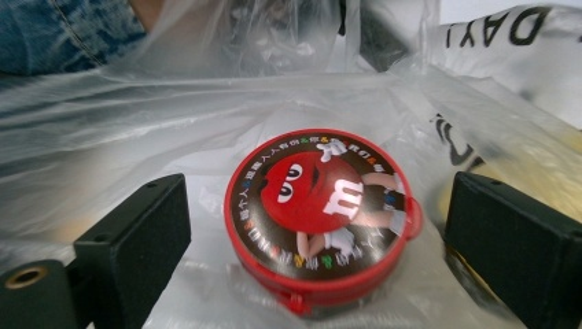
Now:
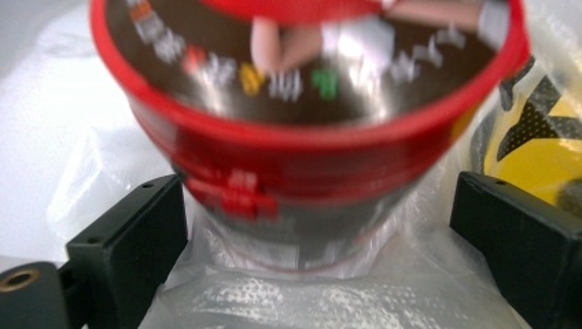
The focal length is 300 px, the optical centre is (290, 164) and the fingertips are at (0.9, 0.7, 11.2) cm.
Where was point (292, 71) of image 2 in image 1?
[314, 256]
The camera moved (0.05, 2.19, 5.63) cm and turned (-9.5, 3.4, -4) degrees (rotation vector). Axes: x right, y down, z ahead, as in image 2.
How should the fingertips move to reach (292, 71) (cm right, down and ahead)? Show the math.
Match in image 1: (314, 256)
Lens distortion: small
Corrected for the turn = (314, 256) rotated by (9.5, -3.4, 4) degrees = (291, 204)
Disparity in y = 204 - 71 = 133 px
Pixels from centre = 204 - 164 = 40 px
Depth = (focal length * move down - pixels from centre * move ahead) / disparity = (300 * 2.19 - 40 * 5.63) / 133 = (657 - 225.2) / 133 = 431.8 / 133 = 3.2 cm
Right of the camera = (x - centre x) * depth / focal length = (292 - 290) * 3.2 / 300 = 0.0 cm
Down from the camera = (y - centre y) * depth / focal length = (71 - 164) * 3.2 / 300 = -1.0 cm
Offset = (right, down, depth) - fingertips = (0.0, -1.0, 3.2) - (0.9, 0.7, 11.2) = (-0.9, -1.7, -8.0) cm
Between the fingers? no
